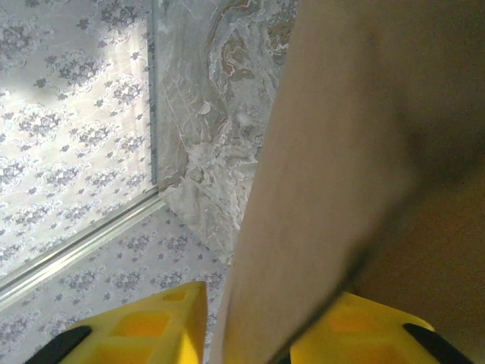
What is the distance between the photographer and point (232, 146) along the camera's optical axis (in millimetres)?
398

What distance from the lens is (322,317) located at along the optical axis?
0.07m

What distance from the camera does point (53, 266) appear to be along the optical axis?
0.58 meters

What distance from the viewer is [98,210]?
614 mm

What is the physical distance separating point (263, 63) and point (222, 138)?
13.3cm

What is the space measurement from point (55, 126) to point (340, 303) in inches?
17.81

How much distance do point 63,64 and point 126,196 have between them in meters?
0.35

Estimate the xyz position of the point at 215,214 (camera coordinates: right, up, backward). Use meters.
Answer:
(-0.050, -0.057, -0.534)

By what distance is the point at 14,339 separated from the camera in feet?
1.68

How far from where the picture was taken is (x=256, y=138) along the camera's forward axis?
1.175ft

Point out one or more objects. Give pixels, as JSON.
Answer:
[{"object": "upright cardboard wall", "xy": [334, 174]}]

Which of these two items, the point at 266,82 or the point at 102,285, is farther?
the point at 102,285

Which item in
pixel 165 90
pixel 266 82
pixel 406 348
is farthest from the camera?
pixel 165 90

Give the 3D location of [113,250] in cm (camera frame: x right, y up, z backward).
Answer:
(-28.3, -14.7, -64.0)

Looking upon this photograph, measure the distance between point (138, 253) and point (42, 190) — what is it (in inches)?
9.83

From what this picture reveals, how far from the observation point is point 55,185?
48.0 centimetres

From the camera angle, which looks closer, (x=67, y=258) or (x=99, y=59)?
(x=99, y=59)

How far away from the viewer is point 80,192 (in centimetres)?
53.6
